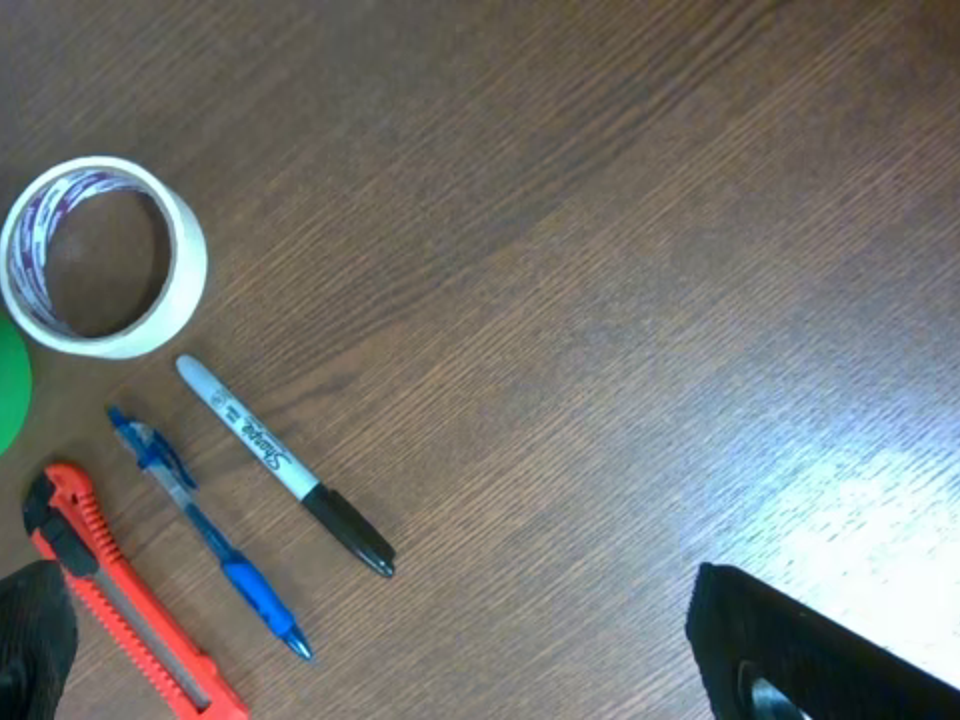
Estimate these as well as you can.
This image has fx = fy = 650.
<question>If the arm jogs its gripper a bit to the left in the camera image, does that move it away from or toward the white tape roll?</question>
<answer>Toward</answer>
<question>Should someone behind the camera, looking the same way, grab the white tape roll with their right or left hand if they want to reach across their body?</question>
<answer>Right</answer>
